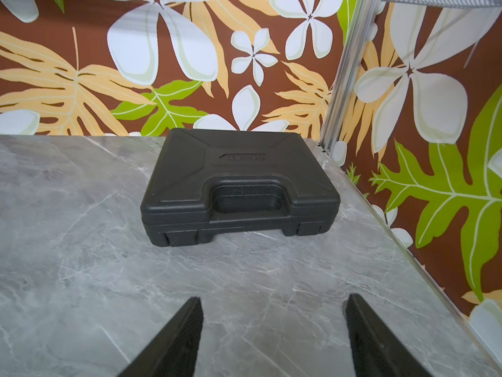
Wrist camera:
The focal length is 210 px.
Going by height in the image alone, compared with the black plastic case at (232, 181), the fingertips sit lower.
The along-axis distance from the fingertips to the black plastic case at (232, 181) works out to 7.0 in.
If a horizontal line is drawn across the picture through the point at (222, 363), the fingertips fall above it.
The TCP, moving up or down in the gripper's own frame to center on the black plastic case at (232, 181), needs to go 0.9 in down.
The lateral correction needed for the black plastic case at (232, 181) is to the left.
